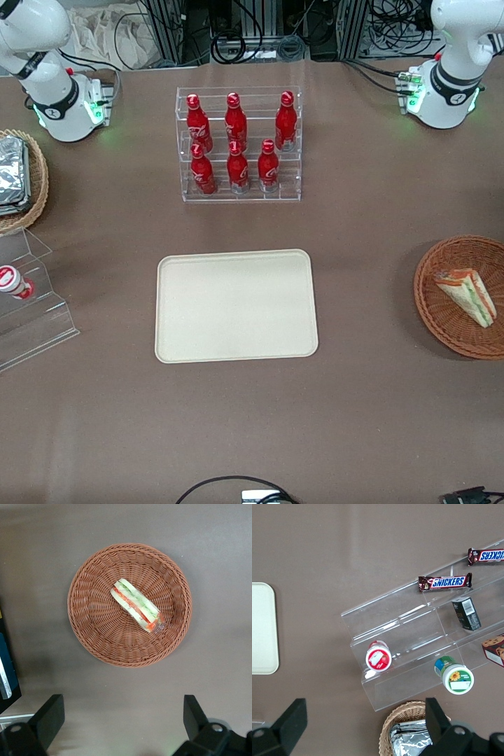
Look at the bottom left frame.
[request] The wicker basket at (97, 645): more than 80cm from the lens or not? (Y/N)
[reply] N
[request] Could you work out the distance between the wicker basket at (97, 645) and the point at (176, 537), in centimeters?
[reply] about 32.8cm
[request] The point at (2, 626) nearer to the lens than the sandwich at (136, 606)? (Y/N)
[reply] N
